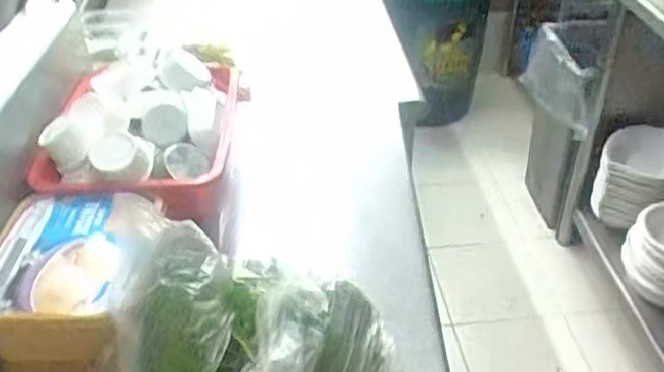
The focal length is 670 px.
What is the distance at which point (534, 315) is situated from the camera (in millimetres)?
1592

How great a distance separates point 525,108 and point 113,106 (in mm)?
1586

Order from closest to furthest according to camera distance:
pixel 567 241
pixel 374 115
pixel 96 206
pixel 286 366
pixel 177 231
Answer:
pixel 286 366 → pixel 177 231 → pixel 96 206 → pixel 374 115 → pixel 567 241

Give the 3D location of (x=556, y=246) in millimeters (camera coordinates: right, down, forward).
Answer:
(619, 166, 1845)

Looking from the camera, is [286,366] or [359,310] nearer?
[286,366]

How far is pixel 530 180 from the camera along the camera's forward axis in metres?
1.814

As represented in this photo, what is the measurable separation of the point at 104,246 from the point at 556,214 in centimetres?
147.9

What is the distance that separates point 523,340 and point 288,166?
67.7cm

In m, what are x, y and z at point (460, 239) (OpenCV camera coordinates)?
(0.383, 0.159, 2.000)

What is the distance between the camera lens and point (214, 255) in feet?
2.018

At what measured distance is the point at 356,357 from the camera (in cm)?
60.0

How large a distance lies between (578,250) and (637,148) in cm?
30.5

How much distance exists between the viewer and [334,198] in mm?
1309

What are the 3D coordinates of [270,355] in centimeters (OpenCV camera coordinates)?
(-5.1, 14.0, 55.2)

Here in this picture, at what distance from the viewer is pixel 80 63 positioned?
3.194ft

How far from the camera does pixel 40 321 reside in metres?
0.613

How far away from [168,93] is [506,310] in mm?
1035

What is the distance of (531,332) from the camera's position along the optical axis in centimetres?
156.8

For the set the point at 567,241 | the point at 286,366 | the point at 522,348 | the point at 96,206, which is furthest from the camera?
the point at 567,241

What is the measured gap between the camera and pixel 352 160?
1.230 metres

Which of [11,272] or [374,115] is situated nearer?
[11,272]

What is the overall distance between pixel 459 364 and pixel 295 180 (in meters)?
0.555

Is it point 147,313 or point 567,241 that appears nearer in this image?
point 147,313
